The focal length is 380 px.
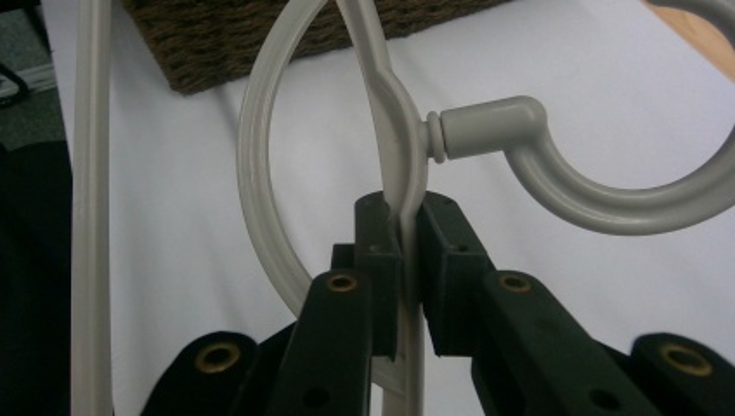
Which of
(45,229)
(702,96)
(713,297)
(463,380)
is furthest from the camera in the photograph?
(702,96)

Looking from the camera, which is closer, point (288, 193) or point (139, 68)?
point (288, 193)

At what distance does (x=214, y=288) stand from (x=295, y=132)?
0.119 m

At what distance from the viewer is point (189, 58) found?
0.834 ft

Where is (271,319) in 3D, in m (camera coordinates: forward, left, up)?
(0.218, 0.055, -0.065)

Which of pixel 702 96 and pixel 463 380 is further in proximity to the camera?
pixel 702 96

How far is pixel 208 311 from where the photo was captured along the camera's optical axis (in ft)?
0.715

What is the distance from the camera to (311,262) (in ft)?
0.765

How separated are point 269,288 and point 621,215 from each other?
0.612 feet

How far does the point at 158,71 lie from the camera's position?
0.287m

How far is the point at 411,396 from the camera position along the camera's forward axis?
9.0cm

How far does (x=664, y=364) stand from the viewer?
0.054 m

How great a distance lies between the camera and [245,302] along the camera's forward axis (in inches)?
8.70

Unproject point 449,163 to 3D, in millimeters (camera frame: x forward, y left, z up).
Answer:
(266, -59, 31)

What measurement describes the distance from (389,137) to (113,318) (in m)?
0.207

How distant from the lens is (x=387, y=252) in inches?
2.95

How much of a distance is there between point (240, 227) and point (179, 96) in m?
0.119
